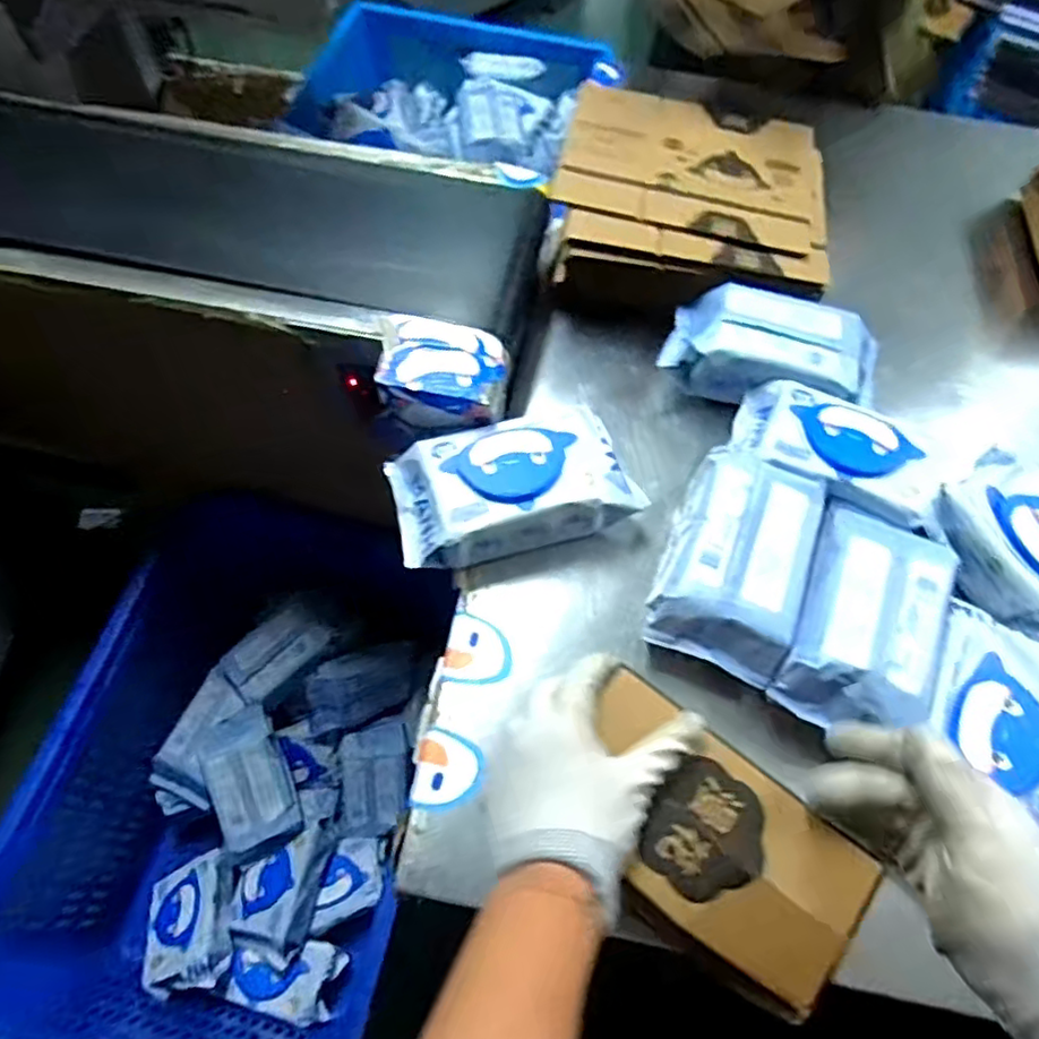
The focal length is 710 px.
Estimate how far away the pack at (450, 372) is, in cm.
65.7
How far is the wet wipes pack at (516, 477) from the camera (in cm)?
66.0
